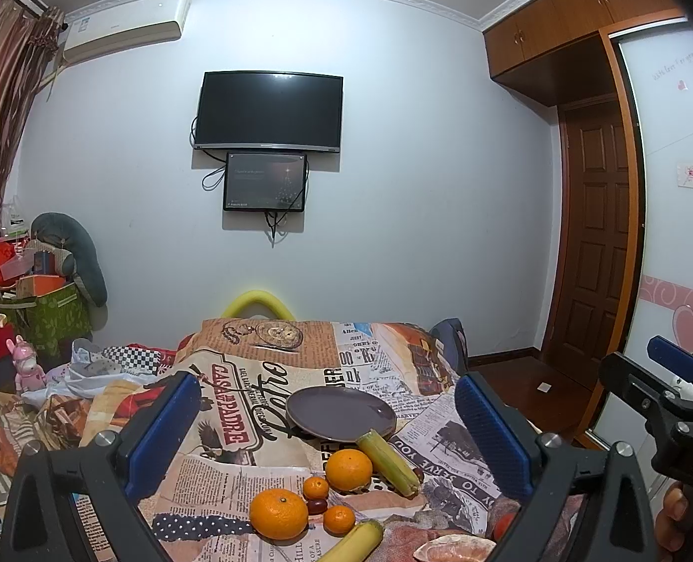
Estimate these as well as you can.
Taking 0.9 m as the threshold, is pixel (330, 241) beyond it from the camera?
Yes
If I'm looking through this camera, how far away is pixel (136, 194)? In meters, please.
The depth is 1.255 m.
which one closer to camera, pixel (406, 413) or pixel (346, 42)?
Looks like pixel (406, 413).
